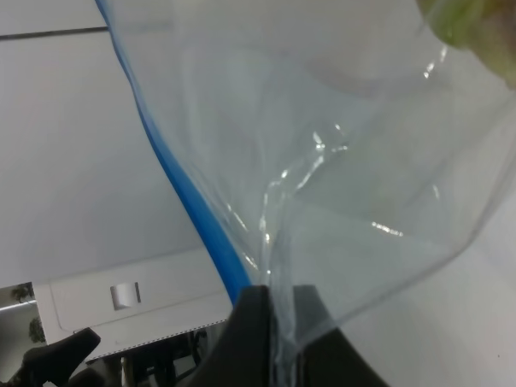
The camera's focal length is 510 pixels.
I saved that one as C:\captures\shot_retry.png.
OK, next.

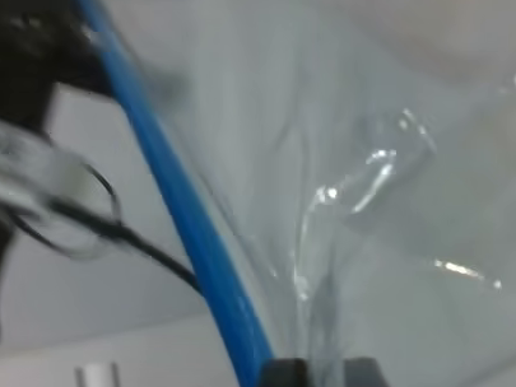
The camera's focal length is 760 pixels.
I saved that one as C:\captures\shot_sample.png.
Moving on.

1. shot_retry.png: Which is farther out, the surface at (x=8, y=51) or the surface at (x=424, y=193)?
surface at (x=8, y=51)
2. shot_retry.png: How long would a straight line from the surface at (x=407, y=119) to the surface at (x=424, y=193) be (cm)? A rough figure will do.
4
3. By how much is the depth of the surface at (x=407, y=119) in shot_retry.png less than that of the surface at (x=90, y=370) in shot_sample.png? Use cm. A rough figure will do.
79
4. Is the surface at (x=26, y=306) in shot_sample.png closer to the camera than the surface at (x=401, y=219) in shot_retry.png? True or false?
False
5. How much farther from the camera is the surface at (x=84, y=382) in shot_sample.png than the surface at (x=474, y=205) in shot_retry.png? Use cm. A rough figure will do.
84
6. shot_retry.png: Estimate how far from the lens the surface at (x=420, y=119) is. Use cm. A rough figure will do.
29
